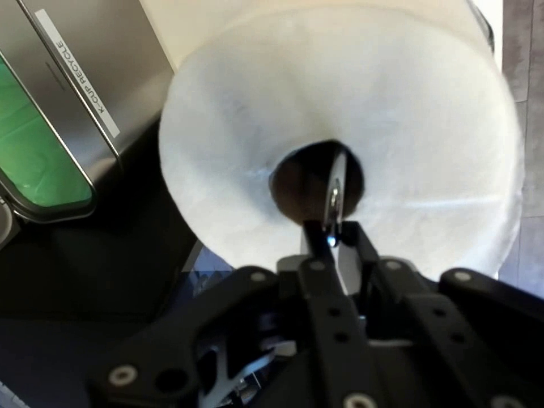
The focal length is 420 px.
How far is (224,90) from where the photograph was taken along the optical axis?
6.28 inches

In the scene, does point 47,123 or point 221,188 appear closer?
point 221,188

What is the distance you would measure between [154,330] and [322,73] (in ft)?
0.327

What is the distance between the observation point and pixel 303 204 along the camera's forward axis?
0.182 m

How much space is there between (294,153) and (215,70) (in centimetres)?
4.4

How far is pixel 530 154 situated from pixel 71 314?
1514mm

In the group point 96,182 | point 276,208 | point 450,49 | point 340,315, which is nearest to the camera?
point 340,315

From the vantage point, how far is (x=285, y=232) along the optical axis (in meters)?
0.195

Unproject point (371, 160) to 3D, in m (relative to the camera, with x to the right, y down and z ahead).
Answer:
(0.038, -0.017, 0.162)

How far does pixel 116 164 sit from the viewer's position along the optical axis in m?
0.403

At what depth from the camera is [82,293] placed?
314 mm

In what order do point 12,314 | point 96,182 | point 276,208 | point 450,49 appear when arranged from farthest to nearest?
point 96,182, point 12,314, point 276,208, point 450,49

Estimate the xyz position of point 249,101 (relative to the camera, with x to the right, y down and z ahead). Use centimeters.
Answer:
(-0.9, -3.9, 15.9)

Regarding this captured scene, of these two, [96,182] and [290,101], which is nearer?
[290,101]

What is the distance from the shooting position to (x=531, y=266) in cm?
170.7

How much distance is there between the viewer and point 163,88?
0.486m

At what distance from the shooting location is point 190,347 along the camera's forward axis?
91 mm

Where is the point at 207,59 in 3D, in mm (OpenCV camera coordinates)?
(-24, -54, 156)

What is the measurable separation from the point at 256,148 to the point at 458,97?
0.247 ft

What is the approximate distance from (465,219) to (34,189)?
0.413m

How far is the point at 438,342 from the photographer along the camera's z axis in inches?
3.48

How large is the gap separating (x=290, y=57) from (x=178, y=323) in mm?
96

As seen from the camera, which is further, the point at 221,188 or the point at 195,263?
the point at 195,263
